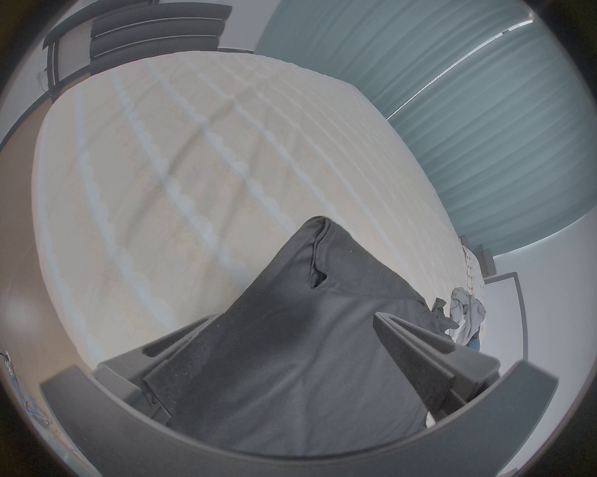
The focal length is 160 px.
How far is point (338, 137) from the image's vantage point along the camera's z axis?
325 millimetres

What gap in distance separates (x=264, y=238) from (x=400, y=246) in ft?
0.987

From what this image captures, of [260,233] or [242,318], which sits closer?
[242,318]

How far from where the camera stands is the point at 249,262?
153mm

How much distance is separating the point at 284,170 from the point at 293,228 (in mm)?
85

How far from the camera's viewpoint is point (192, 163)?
14.8 centimetres

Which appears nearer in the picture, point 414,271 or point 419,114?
point 414,271

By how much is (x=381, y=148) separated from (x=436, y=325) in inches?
22.09

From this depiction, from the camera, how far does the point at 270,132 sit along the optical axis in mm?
220

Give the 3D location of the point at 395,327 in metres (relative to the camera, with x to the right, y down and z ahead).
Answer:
(0.051, 0.046, 0.069)

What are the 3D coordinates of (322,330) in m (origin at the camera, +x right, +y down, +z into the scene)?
(0.028, 0.101, 0.161)

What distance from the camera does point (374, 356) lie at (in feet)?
0.606

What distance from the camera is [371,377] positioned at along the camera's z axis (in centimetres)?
17.1

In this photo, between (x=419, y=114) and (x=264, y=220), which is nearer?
(x=264, y=220)

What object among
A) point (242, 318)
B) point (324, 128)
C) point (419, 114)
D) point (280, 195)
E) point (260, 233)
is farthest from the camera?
point (419, 114)

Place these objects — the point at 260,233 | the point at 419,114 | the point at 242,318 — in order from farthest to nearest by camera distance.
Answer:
the point at 419,114, the point at 260,233, the point at 242,318

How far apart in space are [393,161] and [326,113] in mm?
303

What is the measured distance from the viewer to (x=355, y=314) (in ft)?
0.621

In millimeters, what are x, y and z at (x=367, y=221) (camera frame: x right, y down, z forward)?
(126, -31, 274)

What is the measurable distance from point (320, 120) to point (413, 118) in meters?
1.264

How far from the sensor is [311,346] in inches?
5.88

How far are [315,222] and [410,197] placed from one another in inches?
17.84

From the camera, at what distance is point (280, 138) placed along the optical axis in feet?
0.744
